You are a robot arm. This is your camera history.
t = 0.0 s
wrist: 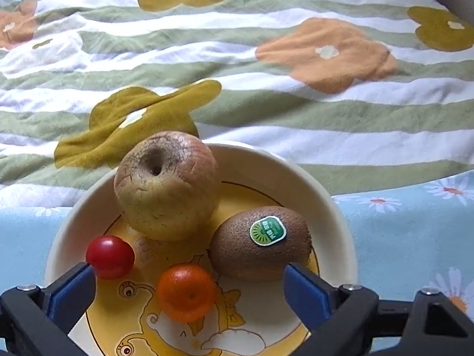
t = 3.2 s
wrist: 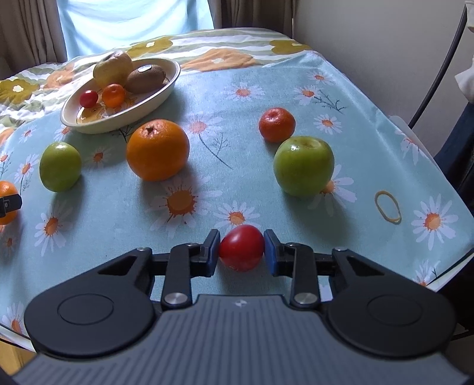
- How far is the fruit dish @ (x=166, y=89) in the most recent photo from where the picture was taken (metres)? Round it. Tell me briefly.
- Approximately 0.25 meters.
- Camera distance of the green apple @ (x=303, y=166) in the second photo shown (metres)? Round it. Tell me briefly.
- The green apple @ (x=303, y=166) in the second photo shown sits about 0.16 meters away.
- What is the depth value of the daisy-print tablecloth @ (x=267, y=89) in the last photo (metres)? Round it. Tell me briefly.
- Estimated at 0.31 meters.
